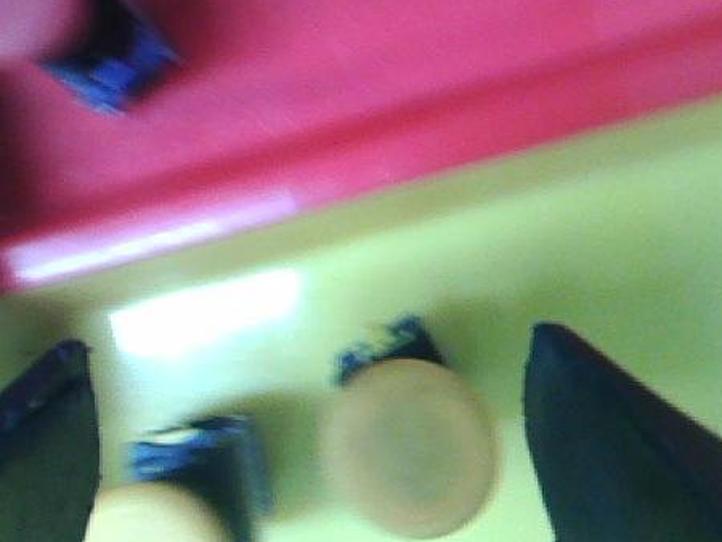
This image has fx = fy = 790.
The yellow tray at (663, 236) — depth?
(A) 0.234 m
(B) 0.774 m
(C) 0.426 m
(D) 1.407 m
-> A
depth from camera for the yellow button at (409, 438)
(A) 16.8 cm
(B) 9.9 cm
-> A
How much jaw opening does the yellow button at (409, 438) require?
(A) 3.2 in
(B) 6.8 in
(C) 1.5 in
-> C
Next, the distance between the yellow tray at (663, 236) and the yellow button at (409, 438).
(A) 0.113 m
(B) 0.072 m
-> A
